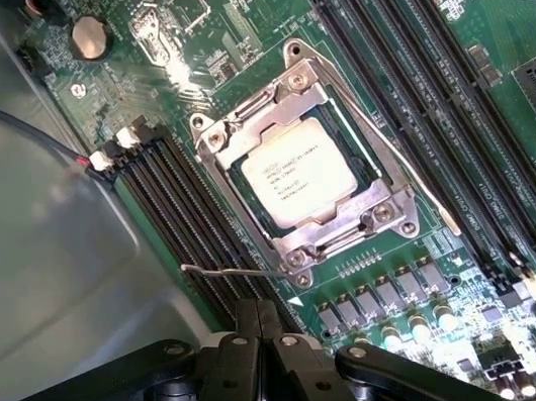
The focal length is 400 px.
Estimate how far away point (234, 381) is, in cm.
8.8
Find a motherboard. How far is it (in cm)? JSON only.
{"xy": [319, 131], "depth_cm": 17.5}
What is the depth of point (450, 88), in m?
0.160
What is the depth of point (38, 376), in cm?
13.8
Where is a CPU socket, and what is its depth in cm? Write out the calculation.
Location: (311, 182)
Endpoints: (237, 214), (372, 124)
Size in the image = sqrt((372 - 237)**2 + (214 - 124)**2) = 162 px
Physical size ~ 7.7 cm
Distance = focal length * physical size / size in the image = 400 * 7.7 / 162 = 19.0 cm
